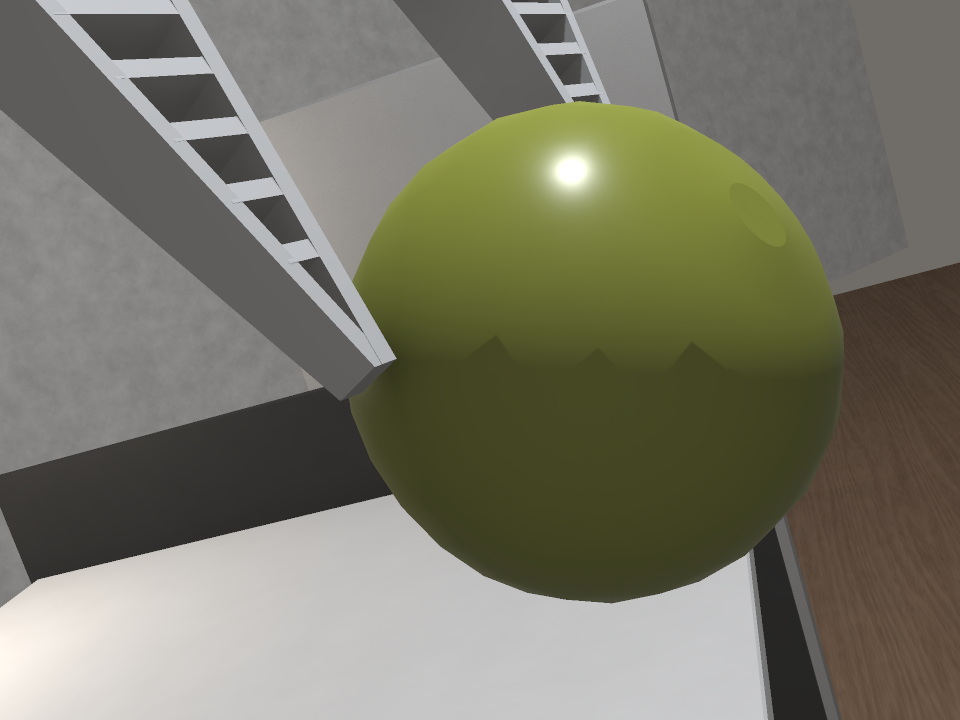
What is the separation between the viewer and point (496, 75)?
0.759 ft

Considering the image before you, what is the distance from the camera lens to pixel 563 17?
24.3 cm

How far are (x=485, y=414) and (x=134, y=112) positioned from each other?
62 mm

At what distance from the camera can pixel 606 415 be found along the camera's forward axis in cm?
14.5

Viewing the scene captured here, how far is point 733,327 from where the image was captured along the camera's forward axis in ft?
0.488

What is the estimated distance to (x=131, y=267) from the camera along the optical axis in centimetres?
329.3

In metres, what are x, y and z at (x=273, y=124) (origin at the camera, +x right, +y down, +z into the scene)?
(-0.245, -0.280, 1.309)

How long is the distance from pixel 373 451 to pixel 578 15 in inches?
44.20

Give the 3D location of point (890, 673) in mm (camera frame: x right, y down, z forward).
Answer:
(642, 490, 1724)

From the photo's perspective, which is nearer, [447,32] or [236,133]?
[236,133]

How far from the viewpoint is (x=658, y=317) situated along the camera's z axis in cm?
14.5

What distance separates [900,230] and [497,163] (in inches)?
200.56

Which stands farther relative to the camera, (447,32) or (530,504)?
(447,32)

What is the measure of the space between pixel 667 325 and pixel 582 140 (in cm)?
3.2

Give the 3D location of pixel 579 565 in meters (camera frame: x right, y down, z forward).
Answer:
(0.014, 0.030, 0.159)

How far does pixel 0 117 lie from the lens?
3.116m

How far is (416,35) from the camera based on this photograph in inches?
146.94

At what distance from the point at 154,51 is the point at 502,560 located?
92 millimetres

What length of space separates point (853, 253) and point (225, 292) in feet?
16.024

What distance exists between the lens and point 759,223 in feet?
0.526

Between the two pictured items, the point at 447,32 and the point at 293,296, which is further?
the point at 447,32
